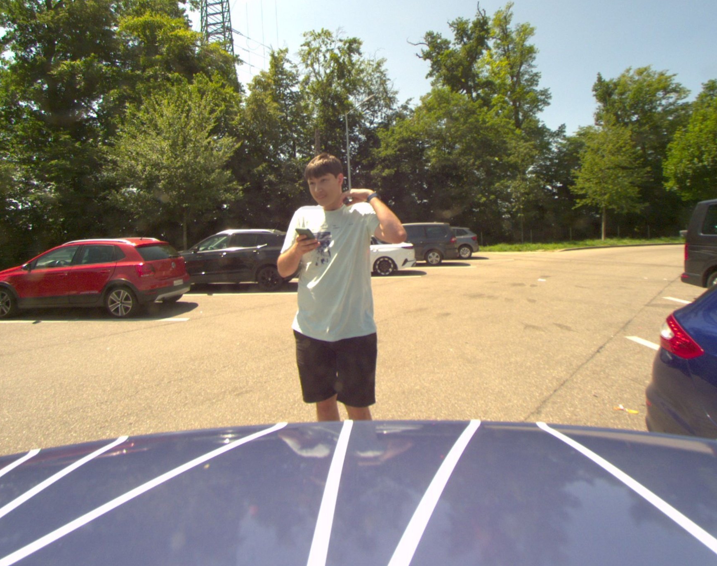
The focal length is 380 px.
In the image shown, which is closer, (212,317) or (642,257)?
(212,317)

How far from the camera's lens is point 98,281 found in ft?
22.3

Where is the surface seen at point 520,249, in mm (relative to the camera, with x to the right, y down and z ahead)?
(9168, -1994, 21396)

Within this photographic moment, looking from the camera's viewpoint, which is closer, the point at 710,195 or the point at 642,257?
the point at 642,257

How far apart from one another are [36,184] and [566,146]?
138 ft

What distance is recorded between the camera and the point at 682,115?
40173 millimetres

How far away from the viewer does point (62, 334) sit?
6.53 meters

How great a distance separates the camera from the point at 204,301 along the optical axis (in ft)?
30.3

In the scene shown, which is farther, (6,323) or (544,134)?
(544,134)

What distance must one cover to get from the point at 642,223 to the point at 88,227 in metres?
45.2

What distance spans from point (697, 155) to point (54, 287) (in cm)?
3452

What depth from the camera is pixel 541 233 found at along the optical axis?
34.1m

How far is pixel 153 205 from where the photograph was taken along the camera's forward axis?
1563 centimetres

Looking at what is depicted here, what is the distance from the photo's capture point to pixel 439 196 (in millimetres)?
26871

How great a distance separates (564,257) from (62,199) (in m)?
25.7

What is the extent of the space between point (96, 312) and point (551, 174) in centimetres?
3667

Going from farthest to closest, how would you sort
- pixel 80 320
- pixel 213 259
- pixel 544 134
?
1. pixel 544 134
2. pixel 213 259
3. pixel 80 320

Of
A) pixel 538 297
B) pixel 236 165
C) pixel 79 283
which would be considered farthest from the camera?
pixel 236 165

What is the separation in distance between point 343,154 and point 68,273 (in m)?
28.2

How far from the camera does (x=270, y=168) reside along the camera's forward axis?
80.2 feet

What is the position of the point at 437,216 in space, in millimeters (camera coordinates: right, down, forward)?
(6226, -5311, 29325)

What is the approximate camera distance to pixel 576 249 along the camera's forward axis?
21.5m

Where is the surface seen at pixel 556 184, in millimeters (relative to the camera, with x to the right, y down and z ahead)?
(20443, -10271, 38148)
